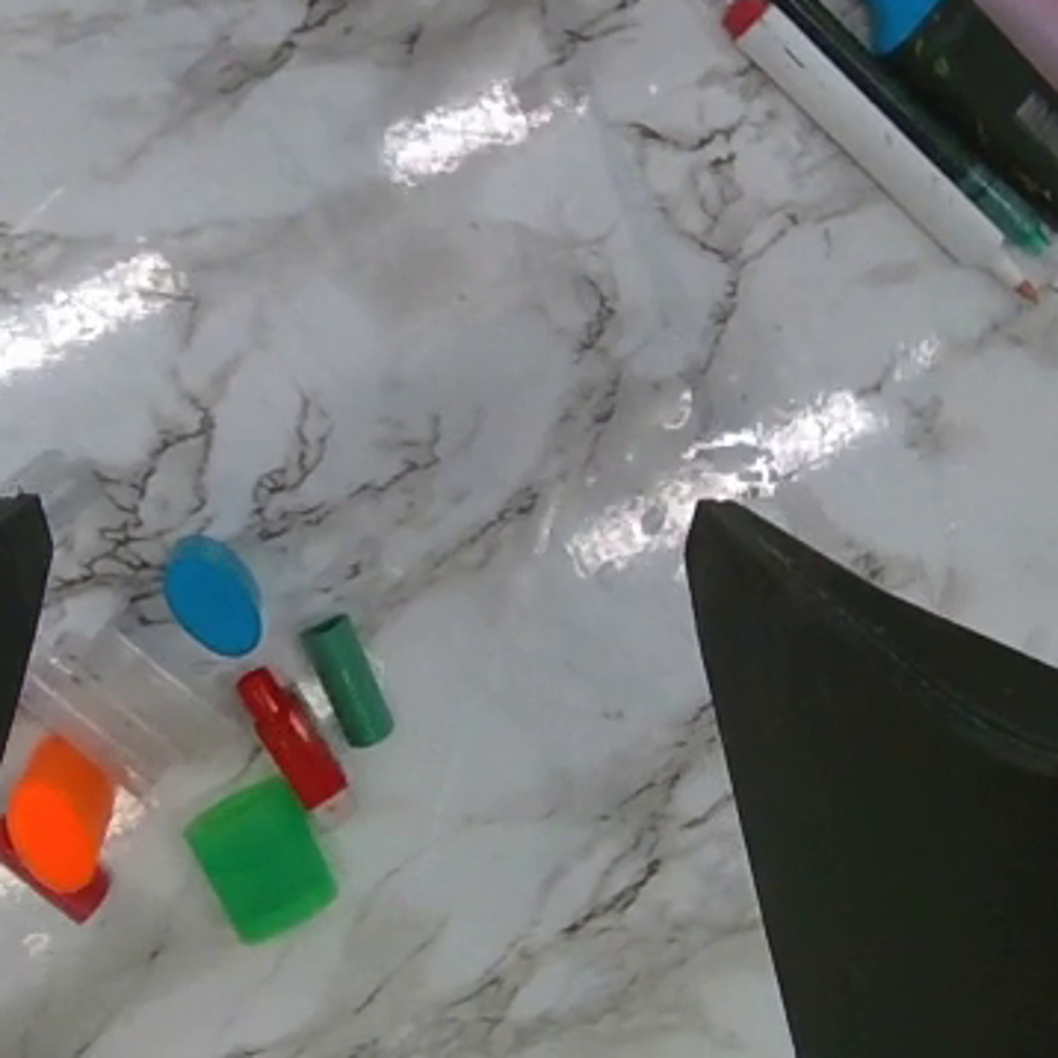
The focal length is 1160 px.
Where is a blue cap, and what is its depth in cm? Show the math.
Location: (214, 598)
Edge pixels: (172, 553), (259, 641)
Size in the image = sqrt((259 - 172)**2 + (641 - 553)**2) = 124 px
True size ~ 2.7 cm
Distance from the camera = focal length * true size / size in the image = 1160 * 2.7 / 124 = 25.3 cm
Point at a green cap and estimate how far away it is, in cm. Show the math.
Location: (252, 843)
Edge pixels: (231, 796), (296, 926)
Size in the image = sqrt((296 - 231)**2 + (926 - 796)**2) = 145 px
True size ~ 3.4 cm
Distance from the camera = focal length * true size / size in the image = 1160 * 3.4 / 145 = 27.2 cm
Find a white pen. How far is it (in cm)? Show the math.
Location: (758, 25)
Edge pixels: (732, 2), (1029, 299)
Size in the image = sqrt((1029 - 732)**2 + (299 - 2)**2) = 420 px
True size ~ 11.1 cm
Distance from the camera = focal length * true size / size in the image = 1160 * 11.1 / 420 = 30.7 cm
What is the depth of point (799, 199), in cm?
30.0
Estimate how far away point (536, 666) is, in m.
0.291
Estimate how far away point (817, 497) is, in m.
0.302
